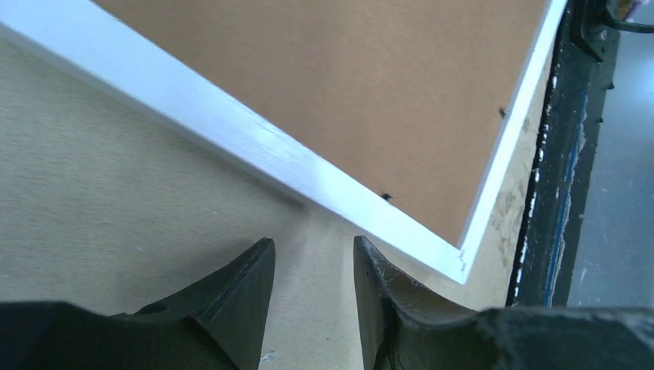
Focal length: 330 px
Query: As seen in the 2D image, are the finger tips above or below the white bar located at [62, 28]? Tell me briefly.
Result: In the 2D image, the finger tips are below the white bar located at [62, 28].
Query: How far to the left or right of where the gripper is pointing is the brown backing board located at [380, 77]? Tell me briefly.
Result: Maybe 0.035 metres right.
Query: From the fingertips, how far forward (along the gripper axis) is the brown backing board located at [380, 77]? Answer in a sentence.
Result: I'd say 0.086 metres.
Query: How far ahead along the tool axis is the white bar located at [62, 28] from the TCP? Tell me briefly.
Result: Roughly 0.026 metres.
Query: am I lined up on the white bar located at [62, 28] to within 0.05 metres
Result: no
